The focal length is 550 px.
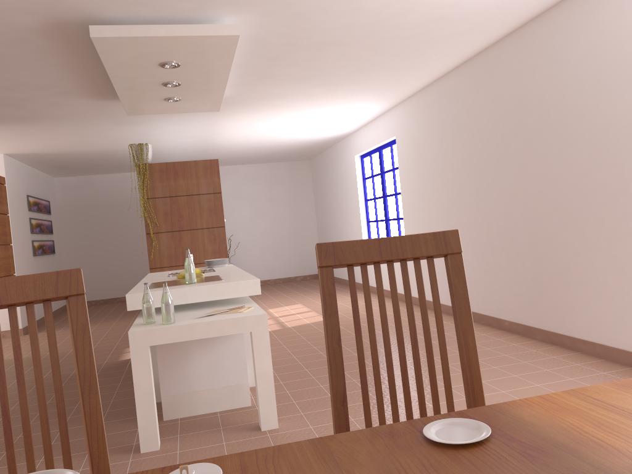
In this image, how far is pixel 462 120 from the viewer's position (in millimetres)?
5300

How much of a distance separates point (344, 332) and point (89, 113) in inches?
137

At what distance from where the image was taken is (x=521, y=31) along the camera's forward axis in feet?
14.1

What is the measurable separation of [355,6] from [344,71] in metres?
1.49

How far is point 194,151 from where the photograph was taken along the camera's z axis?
29.1 feet

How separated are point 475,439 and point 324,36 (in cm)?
369

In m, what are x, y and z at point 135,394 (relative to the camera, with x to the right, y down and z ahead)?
(-0.95, 0.83, 2.87)

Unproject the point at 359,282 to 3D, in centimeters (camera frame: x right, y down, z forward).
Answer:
(72, 75, 904)

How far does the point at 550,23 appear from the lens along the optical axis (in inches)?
156

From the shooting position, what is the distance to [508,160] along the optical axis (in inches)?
182

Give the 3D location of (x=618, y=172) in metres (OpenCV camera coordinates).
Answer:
(1.92, -0.41, 3.49)

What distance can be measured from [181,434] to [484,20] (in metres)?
3.52

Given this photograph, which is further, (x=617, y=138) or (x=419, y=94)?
(x=419, y=94)

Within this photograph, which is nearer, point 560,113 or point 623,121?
point 623,121

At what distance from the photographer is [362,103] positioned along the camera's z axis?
6.49 meters

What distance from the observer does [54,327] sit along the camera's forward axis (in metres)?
1.10

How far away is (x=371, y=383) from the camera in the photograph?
12.2 ft

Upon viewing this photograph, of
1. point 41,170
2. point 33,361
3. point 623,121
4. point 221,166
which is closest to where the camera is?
point 33,361

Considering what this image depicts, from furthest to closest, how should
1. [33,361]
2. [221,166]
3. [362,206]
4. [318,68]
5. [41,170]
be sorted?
[221,166]
[41,170]
[362,206]
[318,68]
[33,361]

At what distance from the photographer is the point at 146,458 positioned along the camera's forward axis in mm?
2807

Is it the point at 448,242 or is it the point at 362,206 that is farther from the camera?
the point at 362,206

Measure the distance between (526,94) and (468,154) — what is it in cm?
101

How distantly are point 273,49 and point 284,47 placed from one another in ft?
0.31
